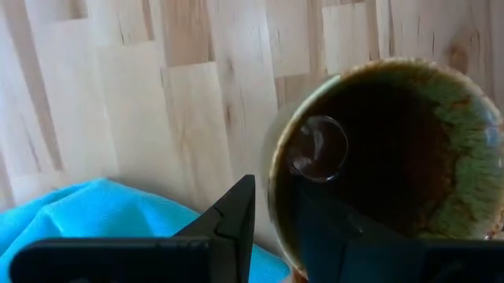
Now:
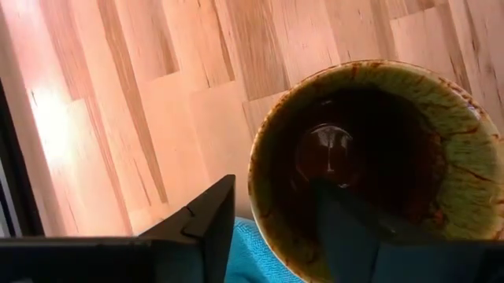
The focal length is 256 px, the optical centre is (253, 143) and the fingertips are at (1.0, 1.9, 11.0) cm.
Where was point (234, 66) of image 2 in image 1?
[154, 23]
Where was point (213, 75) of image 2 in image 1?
[129, 30]
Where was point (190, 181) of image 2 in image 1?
[91, 149]
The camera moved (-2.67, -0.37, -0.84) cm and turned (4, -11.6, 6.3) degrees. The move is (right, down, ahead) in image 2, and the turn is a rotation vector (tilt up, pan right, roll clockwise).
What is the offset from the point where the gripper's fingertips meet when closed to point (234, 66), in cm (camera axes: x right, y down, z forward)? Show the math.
Same point in image 1: (154, 23)
Lens distortion: small
With the camera's turn undone = (154, 23) rotated by (-4, 11.6, -6.3) degrees = (201, 58)
Disparity in x = 201 - 234 = -33 px
Pixels from centre = 201 - 253 = -52 px
Depth = (focal length · move right - pixels from centre · move ahead) / disparity = (256 · (-2.67) - (-52) · (-0.84)) / (-33) = (-683.52 - 43.68) / (-33) = -727.2 / (-33) = 22.0 cm
Right of the camera = (x - centre x) · depth / focal length = (234 - 253) · 22.0 / 256 = -1.6 cm
Down from the camera = (y - centre y) · depth / focal length = (66 - 143) · 22.0 / 256 = -6.6 cm
Offset = (right, down, depth) - fingertips = (-1.6, -6.6, 22.0) - (1.0, 1.9, 11.0) = (-2.6, -8.5, 11.0) cm
Would the fingertips close on that exact spot? no
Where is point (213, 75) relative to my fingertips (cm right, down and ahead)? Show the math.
Same point in image 1: (129, 30)
Lens distortion: small
With the camera's turn undone = (129, 30) rotated by (-4, 11.6, -6.3) degrees = (181, 68)
Disparity in x = 181 - 213 = -32 px
Pixels from centre = 181 - 253 = -72 px
Depth = (focal length · move right - pixels from centre · move ahead) / disparity = (256 · (-2.67) - (-72) · (-0.84)) / (-32) = (-683.52 - 60.48) / (-32) = -744 / (-32) = 23.2 cm
Right of the camera = (x - centre x) · depth / focal length = (213 - 253) · 23.2 / 256 = -3.6 cm
Down from the camera = (y - centre y) · depth / focal length = (75 - 143) · 23.2 / 256 = -6.2 cm
Offset = (right, down, depth) - fingertips = (-3.6, -6.2, 23.2) - (1.0, 1.9, 11.0) = (-4.6, -8.1, 12.2) cm
Would the fingertips close on that exact spot? no
